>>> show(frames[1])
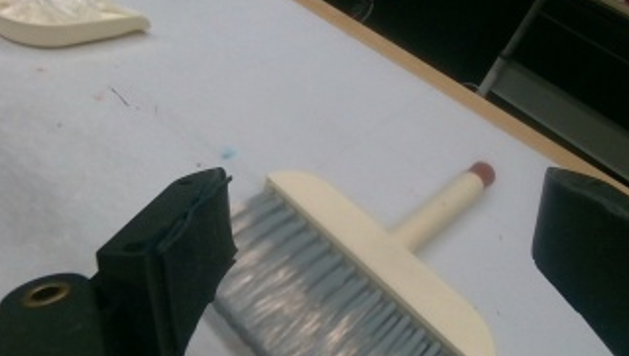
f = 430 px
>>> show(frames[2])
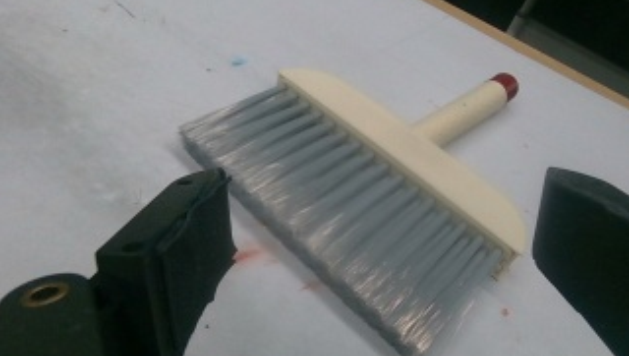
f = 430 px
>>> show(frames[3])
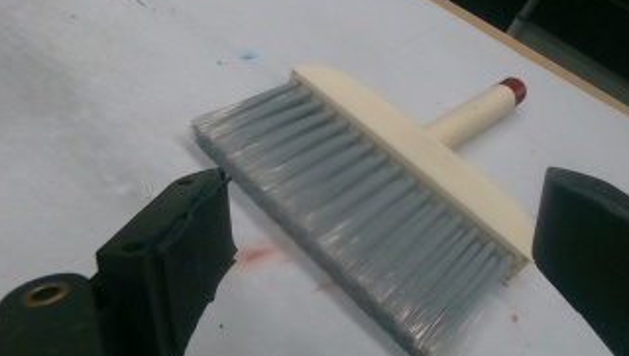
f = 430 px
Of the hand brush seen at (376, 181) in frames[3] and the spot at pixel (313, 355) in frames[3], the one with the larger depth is the hand brush seen at (376, 181) in frames[3].
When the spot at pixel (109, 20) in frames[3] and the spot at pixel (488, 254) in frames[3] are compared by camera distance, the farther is the spot at pixel (109, 20) in frames[3].
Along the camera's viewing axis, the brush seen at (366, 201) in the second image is one hundred ninety-seven millimetres out.
